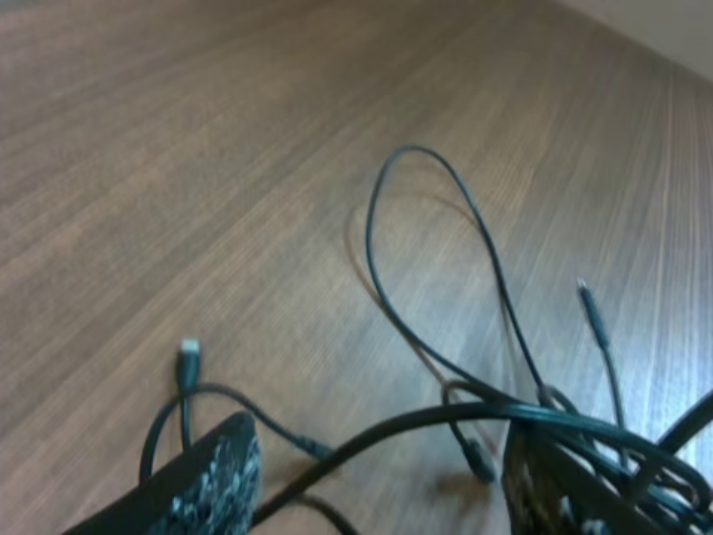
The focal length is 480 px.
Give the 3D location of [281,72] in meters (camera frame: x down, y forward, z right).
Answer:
(-0.157, 0.392, -0.060)

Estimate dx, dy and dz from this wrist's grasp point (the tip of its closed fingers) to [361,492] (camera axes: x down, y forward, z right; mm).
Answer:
(68, 122, -3)

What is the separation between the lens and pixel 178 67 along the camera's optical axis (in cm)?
36.3

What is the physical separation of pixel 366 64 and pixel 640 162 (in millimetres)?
282

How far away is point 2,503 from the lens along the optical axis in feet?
0.61

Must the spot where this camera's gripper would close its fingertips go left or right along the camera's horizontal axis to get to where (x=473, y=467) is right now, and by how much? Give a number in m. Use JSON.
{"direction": "right", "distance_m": 0.053}

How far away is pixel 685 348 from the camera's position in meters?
0.32

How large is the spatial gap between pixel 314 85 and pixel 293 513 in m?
0.31

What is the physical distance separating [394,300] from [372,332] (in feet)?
0.09

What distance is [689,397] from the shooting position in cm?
29.4

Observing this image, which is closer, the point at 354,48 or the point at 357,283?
the point at 357,283

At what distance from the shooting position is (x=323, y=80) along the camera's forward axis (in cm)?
39.8

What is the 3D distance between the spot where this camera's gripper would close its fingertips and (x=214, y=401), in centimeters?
15.1

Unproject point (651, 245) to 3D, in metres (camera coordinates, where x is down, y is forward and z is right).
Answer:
(-0.018, 0.378, 0.241)

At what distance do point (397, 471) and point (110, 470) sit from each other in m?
0.12

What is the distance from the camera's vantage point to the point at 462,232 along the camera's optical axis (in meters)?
0.33

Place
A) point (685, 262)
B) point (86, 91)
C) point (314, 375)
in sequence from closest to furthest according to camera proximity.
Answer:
point (314, 375)
point (86, 91)
point (685, 262)

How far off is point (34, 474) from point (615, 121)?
550 mm

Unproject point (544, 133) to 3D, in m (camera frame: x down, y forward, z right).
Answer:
(-0.125, 0.438, 0.176)

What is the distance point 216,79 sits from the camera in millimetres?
365

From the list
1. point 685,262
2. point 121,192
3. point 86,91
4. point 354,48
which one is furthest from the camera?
point 354,48

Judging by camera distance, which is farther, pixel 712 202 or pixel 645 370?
pixel 712 202

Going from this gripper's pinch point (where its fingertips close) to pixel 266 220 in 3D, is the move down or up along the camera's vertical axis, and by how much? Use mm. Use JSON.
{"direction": "up", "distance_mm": 62}

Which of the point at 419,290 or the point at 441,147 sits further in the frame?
the point at 441,147

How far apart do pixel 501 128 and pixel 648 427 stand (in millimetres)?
269

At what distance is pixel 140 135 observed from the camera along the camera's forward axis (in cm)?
31.3

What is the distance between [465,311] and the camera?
0.29m
